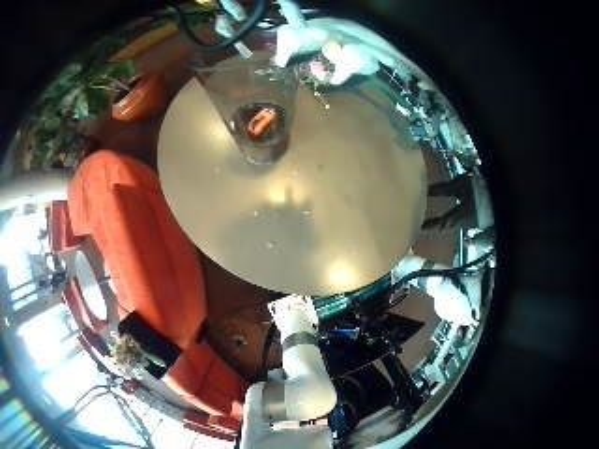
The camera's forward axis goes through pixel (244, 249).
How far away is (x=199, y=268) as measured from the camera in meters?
1.114

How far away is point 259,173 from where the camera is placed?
0.985 feet

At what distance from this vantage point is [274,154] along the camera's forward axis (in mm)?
255

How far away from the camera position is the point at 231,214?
0.331 m

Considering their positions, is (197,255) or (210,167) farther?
(197,255)

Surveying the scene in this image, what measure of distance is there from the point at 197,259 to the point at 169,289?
39.8cm

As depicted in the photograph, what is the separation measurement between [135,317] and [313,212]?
998 mm

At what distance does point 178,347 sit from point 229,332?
705mm

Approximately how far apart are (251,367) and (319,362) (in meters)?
1.622

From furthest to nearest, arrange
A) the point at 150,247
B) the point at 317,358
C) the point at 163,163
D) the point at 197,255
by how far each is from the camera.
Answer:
the point at 197,255, the point at 150,247, the point at 163,163, the point at 317,358

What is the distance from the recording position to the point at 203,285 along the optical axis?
1125 mm

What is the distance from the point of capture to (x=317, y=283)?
1.068 feet

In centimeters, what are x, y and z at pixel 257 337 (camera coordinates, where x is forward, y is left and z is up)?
(121.2, -12.7, -86.1)

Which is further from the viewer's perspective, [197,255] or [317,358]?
[197,255]

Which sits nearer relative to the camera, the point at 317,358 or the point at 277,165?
the point at 317,358

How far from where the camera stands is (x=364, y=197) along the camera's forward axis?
262mm

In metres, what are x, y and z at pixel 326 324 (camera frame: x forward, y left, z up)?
(0.419, -0.295, -0.272)

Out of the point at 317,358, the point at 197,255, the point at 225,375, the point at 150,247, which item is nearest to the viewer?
the point at 317,358

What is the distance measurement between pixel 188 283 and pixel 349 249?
947 mm

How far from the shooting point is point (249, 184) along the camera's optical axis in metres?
0.309

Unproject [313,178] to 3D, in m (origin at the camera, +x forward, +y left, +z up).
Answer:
(0.281, -0.159, 0.162)

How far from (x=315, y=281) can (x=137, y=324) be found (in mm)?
908

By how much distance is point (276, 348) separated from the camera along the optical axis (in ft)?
3.948
